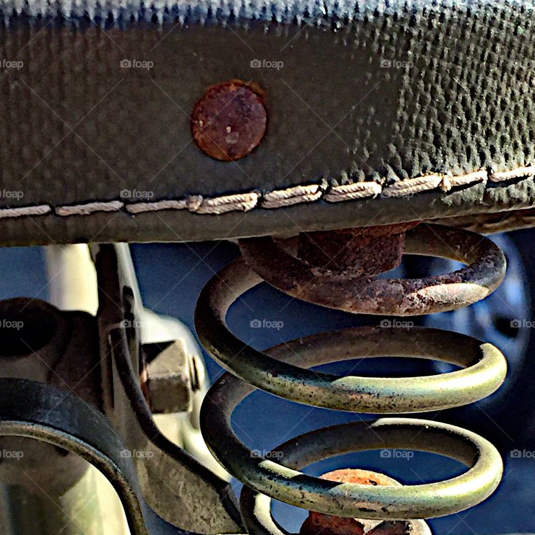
> How wide is the rusty rivet located at 229,121 where the fingers would close on it? Answer in centimetres.
1.2 cm
> From this vantage point, how far off is the coil spring located at 355,398? Answer in centimetres.
26.3 cm
> The rusty rivet located at 229,121 — depth? Answer in centimetres.
23.1 cm
> In the actual world, the rusty rivet located at 229,121 is how far from the coil spring located at 355,398? Answer in centimetres.
5.7 cm
